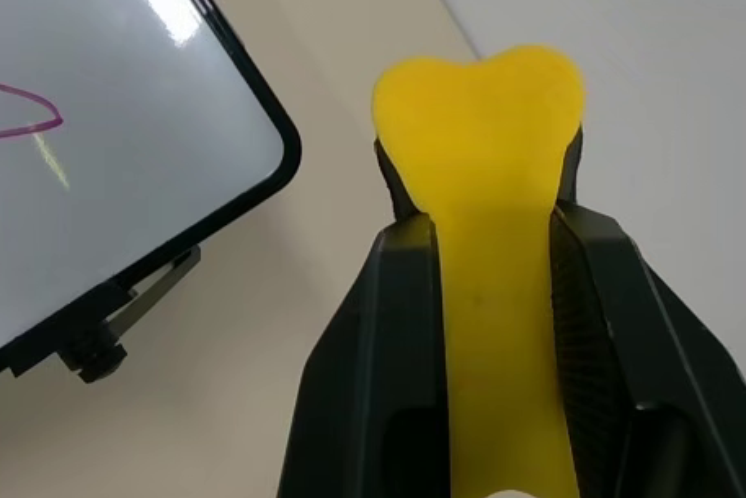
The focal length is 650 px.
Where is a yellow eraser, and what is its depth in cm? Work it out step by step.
Position in the image: (477, 118)
Edges: (477, 62), (489, 491)
Apparent size = √((489 − 477)² + (491 − 62)²) = 429 px
Physical size ≈ 6.4 cm
Distance = focal length × physical size ÷ apparent size = 650 × 6.4 ÷ 429 = 9.7 cm
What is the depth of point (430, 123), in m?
0.101
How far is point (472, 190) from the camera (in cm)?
9.6
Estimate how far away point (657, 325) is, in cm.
6.6
